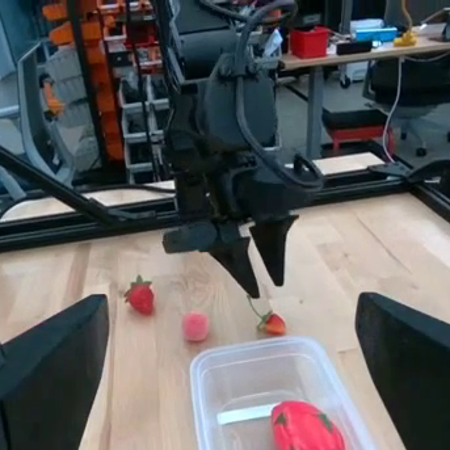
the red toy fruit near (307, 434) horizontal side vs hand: Right
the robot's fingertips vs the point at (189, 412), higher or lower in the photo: Higher
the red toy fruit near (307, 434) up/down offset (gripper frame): 19.3 cm down
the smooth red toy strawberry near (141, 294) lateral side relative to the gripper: Left
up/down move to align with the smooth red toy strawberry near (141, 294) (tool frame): 18.8 cm down
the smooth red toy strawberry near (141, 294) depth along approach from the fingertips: 36.1 cm
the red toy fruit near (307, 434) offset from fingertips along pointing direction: 14.8 cm
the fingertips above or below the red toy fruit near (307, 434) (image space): Above
